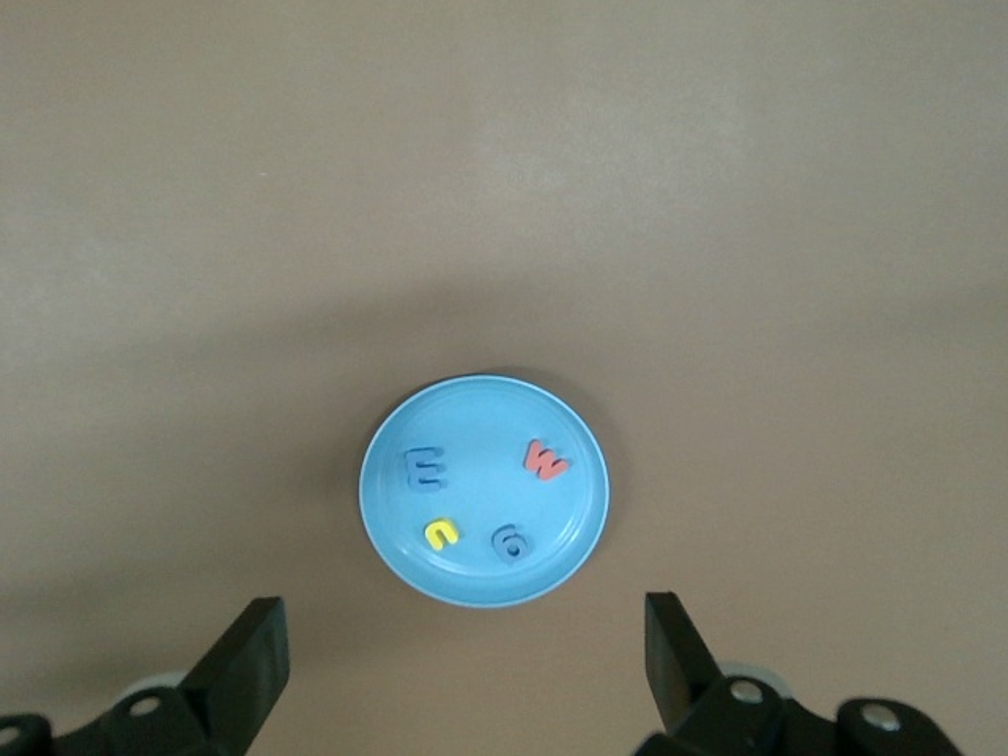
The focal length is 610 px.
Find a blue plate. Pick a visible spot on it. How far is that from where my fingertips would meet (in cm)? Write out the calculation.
Where the fingertips would meet: at (467, 602), depth ≈ 16.4 cm
Blue plate: at (484, 479), depth ≈ 50.1 cm
Forward = object depth - fingertip depth = 50.1 - 16.4 = 33.7 cm
Right of the fingertips ≈ -0.8 cm
Down from the fingertips ≈ 2.2 cm
Total distance = √(forward² + right² + down²) = √(33.7² + (-0.8)² + 2.2²) = 33.8 cm
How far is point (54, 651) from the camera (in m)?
0.542
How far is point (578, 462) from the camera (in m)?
0.495
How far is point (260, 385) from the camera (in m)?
0.486
